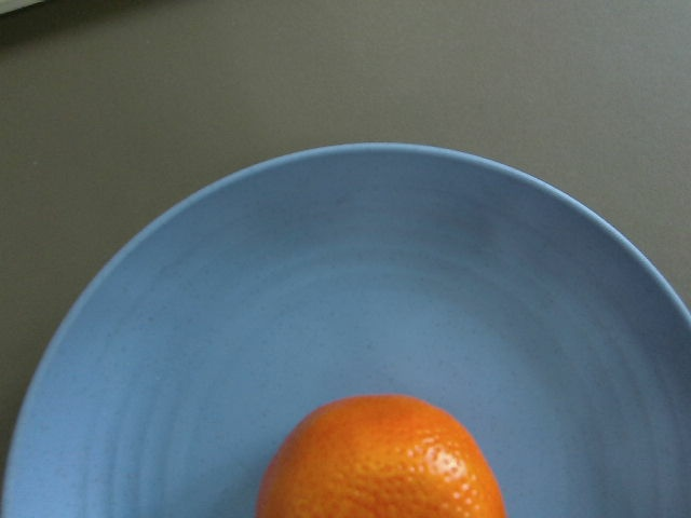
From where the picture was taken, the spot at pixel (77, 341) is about 0.15m away.
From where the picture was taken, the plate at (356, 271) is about 0.18m away.
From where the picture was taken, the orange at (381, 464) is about 0.13m away.
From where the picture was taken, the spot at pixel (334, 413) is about 0.15m away.
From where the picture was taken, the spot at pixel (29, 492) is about 0.15m away.
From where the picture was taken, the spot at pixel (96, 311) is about 0.15m away.
